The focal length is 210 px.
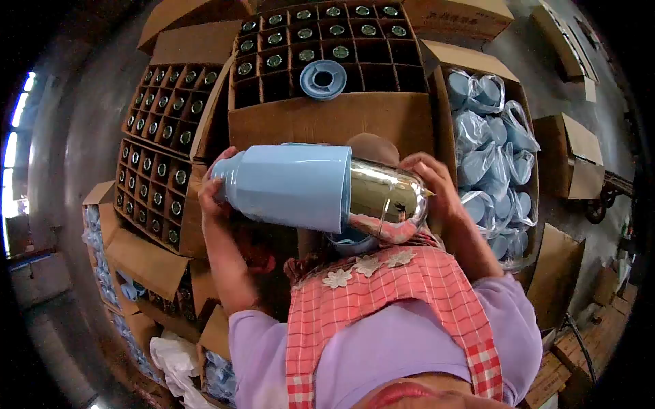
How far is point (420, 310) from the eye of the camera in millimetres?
200

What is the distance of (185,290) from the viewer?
0.683 meters

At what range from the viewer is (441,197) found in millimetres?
275

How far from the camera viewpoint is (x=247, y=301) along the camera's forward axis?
34.4 centimetres

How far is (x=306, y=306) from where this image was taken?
0.256 m

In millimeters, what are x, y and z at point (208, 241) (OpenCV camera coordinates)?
(-217, 66, 350)

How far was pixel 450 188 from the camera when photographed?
0.930ft

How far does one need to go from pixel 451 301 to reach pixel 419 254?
9.2 centimetres

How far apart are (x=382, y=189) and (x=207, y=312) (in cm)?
85.9

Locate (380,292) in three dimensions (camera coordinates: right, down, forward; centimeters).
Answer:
(7.1, 10.8, 24.3)

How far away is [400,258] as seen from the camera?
27.3 centimetres

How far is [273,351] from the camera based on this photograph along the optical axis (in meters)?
0.210

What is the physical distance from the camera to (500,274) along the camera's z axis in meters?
0.258

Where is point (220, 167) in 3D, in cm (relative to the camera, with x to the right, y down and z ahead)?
(-17.6, -6.5, 32.5)
